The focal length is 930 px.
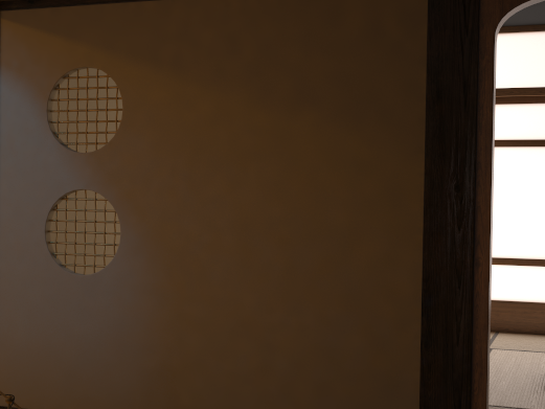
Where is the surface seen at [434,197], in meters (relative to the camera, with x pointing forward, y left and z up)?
(3.95, -0.68, 0.03)

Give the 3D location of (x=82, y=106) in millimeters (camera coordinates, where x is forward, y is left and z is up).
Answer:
(5612, 1162, 600)

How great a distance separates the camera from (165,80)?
4.35m

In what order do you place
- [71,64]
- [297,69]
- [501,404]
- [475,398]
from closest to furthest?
[475,398] < [297,69] < [71,64] < [501,404]

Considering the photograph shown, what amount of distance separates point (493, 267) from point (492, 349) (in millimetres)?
5168

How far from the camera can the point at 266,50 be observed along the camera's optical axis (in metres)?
4.20

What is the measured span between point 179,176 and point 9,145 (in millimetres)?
947

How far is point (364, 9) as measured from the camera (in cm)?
406

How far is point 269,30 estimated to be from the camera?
4.20 m

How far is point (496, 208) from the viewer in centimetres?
1202

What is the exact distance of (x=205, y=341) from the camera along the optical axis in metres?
4.28

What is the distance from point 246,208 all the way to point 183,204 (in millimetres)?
312

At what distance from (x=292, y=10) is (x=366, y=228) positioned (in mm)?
1026

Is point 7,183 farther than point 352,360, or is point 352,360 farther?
point 7,183

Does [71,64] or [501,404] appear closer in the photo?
[71,64]

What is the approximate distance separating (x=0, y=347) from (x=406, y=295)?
81.9 inches

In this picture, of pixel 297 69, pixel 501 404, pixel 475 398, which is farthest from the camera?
pixel 501 404

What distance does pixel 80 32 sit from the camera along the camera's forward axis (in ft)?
14.8

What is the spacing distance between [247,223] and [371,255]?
59 centimetres

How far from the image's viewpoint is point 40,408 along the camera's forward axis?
14.9 feet

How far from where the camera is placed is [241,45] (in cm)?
424

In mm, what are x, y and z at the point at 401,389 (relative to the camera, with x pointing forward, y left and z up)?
(4002, -550, -794)

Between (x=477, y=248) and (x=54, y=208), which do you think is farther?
(x=54, y=208)
